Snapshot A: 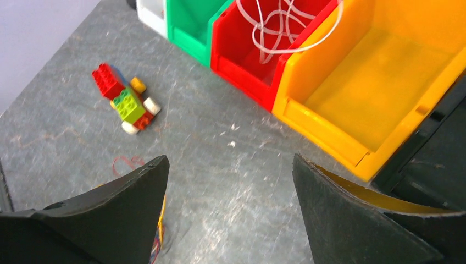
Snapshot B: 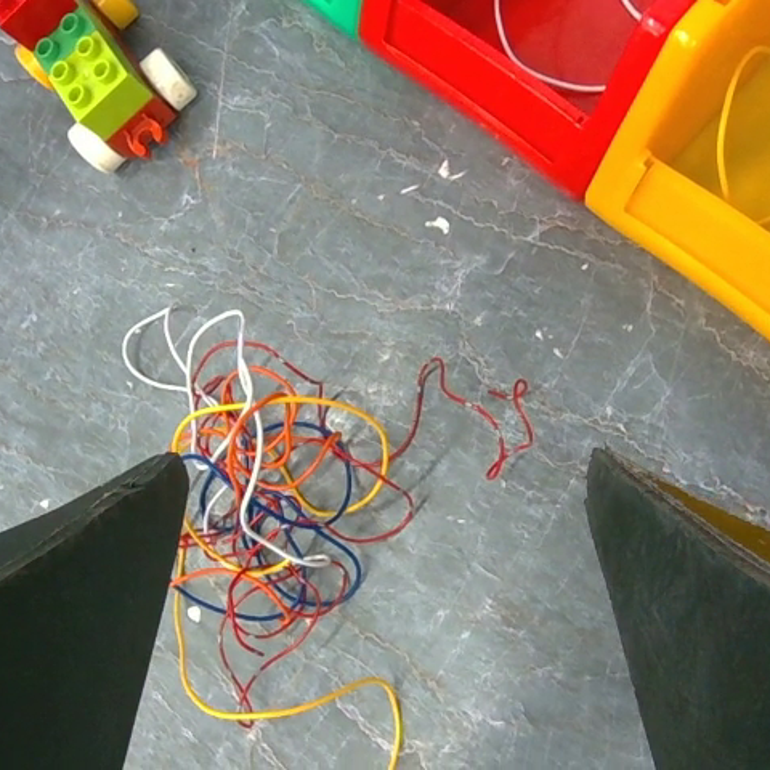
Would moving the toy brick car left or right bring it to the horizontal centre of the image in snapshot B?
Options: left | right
right

